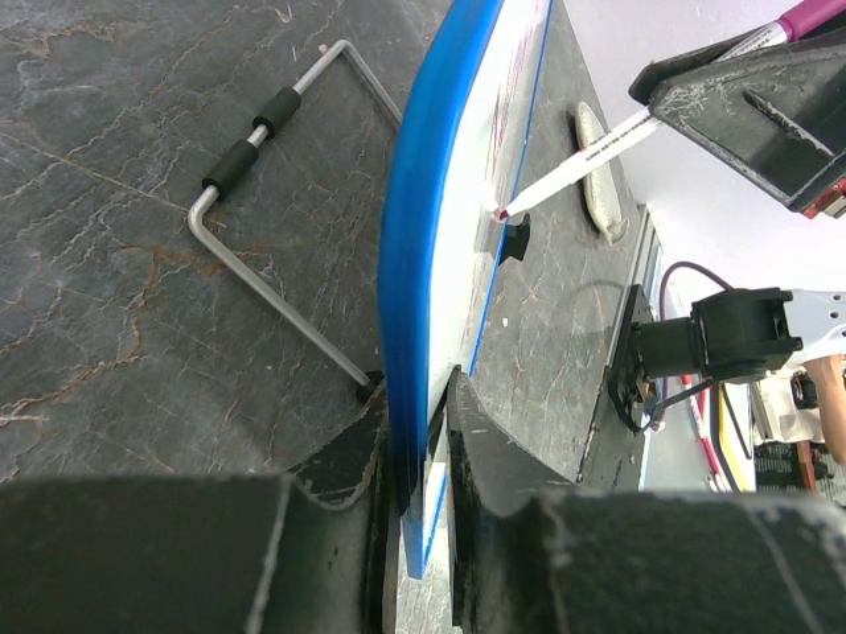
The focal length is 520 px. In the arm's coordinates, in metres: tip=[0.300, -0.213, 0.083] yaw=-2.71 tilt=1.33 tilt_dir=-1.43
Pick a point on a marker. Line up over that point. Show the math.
Marker: pixel (586, 164)
Going straight down, the gripper lands at: (265, 413)
Offset right in the picture ≈ 0.072 m
Offset up in the picture ≈ 0.101 m
Picture right, in the arm's axes = (cos(yaw), sin(yaw)) = (cos(-2.71), sin(-2.71)) = (-0.908, -0.418)
Picture up, in the arm's axes = (-sin(yaw), cos(yaw)) = (0.418, -0.908)
Move = offset right × picture right + offset up × picture up = 0.072 × (-0.908, -0.418) + 0.101 × (0.418, -0.908) = (-0.023, -0.122) m
New position = tip + move = (0.300, -0.213) + (-0.023, -0.122) = (0.277, -0.335) m
Length of the move = √((-0.023)² + (-0.122)²) = 0.124 m
Lined up to begin with (within 0.02 m)? 0.124 ≥ 0.02, so no
